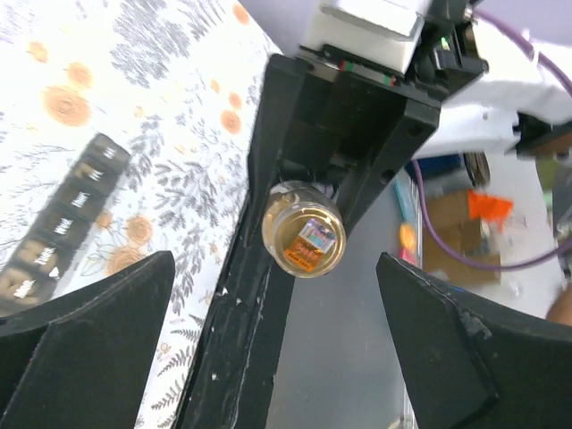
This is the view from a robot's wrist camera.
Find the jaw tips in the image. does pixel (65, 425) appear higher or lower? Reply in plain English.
In the image, pixel (65, 425) appears lower than the jaw tips.
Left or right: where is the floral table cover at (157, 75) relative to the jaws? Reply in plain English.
To reach the floral table cover at (157, 75), the hand has to go left.
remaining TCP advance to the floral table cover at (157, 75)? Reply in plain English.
Only counting the approach direction, the floral table cover at (157, 75) is forward of the fingertip plane by 13.0 inches.
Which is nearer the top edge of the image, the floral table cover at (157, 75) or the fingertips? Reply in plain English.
The floral table cover at (157, 75) is nearer the top of the image than the fingertips.
